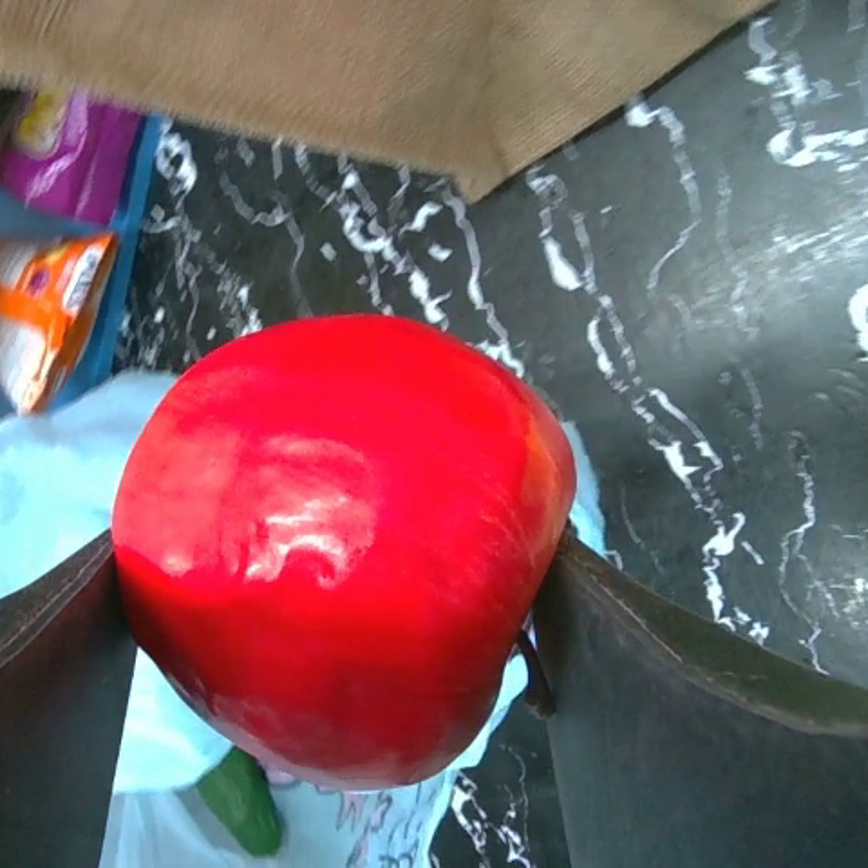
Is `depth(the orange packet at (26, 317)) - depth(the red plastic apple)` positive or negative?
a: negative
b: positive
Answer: b: positive
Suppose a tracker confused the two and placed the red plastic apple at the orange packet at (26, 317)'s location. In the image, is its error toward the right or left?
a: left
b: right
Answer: a: left
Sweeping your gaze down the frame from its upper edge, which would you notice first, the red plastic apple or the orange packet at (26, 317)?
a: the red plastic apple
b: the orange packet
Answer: b: the orange packet
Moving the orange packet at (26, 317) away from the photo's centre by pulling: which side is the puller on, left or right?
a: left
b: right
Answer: a: left
